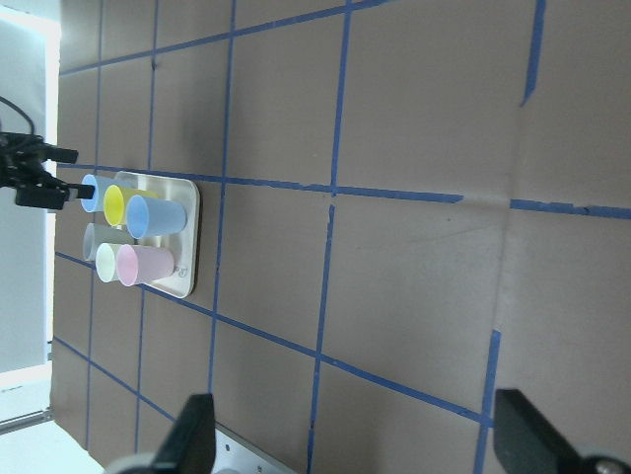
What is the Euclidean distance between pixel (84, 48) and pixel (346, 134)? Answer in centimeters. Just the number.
84.4
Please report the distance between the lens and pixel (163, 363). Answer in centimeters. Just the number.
92.2
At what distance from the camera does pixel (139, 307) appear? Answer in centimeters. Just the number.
97.3
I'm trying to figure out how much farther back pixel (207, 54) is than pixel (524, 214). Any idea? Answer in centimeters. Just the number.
32.9
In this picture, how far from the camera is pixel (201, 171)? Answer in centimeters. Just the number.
82.2
